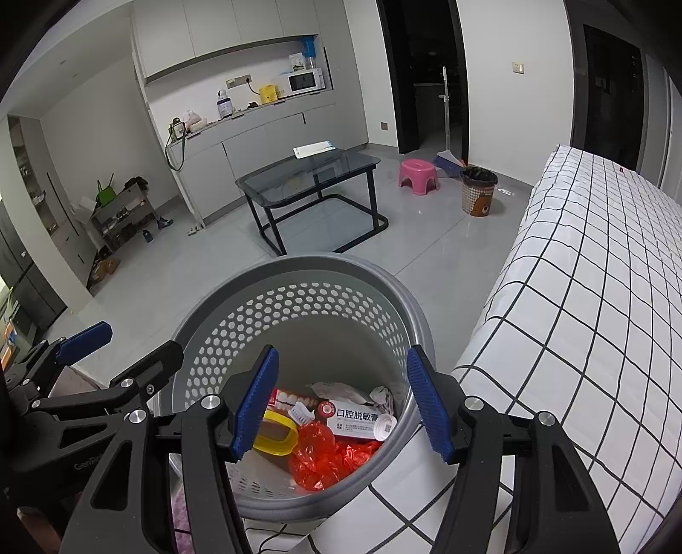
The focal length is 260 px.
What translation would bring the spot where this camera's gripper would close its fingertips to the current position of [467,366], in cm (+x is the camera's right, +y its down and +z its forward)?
(8.0, 1.2, 2.2)

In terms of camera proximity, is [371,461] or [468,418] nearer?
[468,418]

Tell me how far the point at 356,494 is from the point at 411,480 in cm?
3.2

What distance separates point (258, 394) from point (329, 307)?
9.33 inches

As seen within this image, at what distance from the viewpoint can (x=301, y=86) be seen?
1905mm

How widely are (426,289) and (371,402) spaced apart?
36.06 inches

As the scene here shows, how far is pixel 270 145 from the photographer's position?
80.82 inches

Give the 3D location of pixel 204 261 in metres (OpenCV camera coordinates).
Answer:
(-0.979, -0.205, 1.672)

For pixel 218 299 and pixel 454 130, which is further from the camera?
pixel 454 130

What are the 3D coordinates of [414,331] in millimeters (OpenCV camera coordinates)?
(54, 30, 189)

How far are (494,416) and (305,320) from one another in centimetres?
29.6

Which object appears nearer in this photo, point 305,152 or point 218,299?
point 218,299

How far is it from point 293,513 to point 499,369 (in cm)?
15.6

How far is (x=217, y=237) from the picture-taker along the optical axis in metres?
1.876

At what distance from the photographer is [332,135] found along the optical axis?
239.6cm

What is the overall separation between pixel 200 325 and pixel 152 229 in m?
3.089

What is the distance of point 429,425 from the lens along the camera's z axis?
8.2 centimetres

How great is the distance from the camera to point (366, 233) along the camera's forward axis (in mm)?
1504

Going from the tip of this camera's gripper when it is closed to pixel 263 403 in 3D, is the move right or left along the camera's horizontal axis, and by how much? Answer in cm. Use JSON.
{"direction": "left", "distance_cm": 3.2}

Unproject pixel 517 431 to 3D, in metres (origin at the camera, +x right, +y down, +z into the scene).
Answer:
(0.058, 0.046, 0.063)

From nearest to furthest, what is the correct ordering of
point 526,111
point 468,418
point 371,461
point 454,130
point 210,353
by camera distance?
point 468,418 < point 371,461 < point 210,353 < point 526,111 < point 454,130

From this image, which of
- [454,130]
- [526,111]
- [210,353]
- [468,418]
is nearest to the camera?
[468,418]

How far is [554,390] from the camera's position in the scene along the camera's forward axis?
119mm

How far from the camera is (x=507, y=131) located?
59.60 inches

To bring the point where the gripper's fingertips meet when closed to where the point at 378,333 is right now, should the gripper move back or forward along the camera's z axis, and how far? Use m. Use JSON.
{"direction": "forward", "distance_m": 0.165}

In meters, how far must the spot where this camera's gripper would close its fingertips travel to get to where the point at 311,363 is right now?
0.259

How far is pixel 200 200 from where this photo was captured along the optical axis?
1.923m
